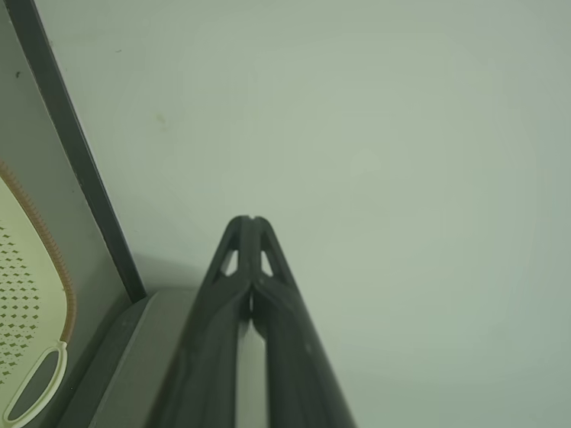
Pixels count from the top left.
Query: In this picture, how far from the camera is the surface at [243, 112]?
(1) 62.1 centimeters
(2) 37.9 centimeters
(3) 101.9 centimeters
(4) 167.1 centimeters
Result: (1)
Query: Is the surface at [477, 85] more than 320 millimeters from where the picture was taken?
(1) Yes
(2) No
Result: (1)
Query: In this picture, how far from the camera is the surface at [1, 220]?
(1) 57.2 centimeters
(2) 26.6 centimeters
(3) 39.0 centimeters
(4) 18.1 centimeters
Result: (3)
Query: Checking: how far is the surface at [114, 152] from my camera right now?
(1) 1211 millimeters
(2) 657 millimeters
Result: (2)
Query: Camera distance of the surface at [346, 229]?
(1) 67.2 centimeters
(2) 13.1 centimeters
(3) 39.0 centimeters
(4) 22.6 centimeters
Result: (1)
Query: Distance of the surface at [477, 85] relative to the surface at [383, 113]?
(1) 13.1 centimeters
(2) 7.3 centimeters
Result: (1)
